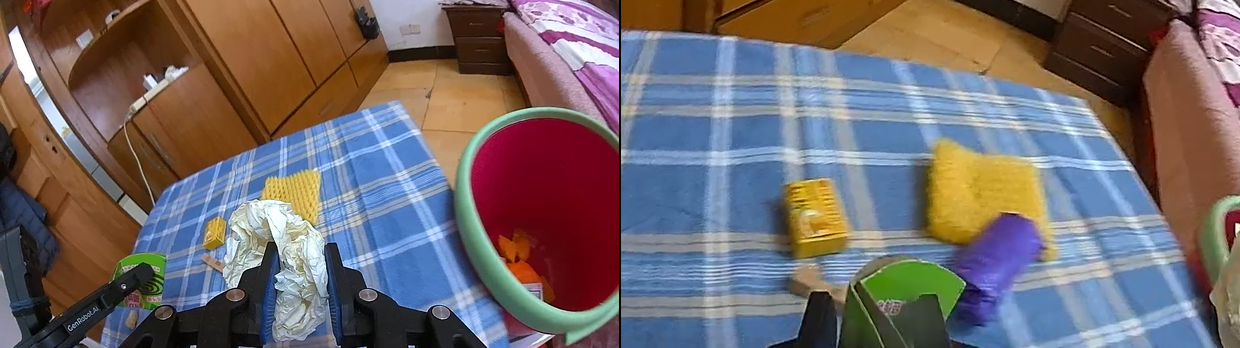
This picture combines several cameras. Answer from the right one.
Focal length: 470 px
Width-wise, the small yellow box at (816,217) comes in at 1.2 inches.
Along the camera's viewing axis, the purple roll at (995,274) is 8.8 inches out.
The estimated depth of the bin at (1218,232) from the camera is 11.9 inches.
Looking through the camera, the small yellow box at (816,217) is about 9.3 inches away.
